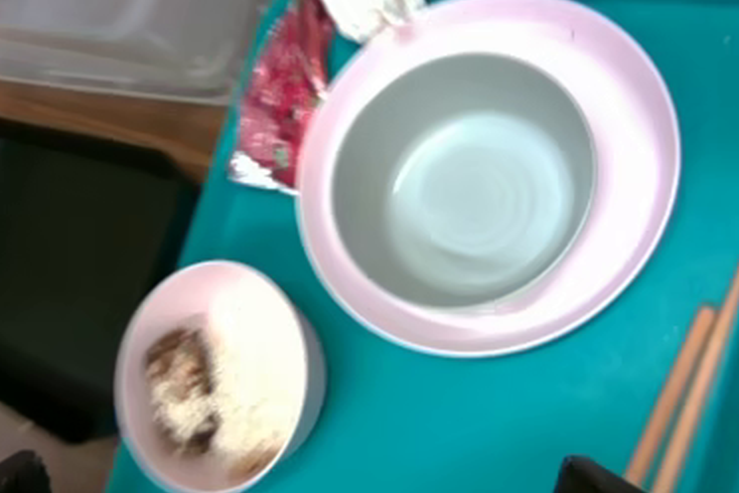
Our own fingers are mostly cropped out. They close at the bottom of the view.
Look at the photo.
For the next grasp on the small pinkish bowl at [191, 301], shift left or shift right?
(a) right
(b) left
b
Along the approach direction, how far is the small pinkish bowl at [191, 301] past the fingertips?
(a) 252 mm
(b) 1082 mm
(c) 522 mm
a
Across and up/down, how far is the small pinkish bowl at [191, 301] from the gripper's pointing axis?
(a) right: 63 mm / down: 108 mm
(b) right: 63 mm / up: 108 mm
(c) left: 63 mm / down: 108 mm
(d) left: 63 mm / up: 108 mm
c
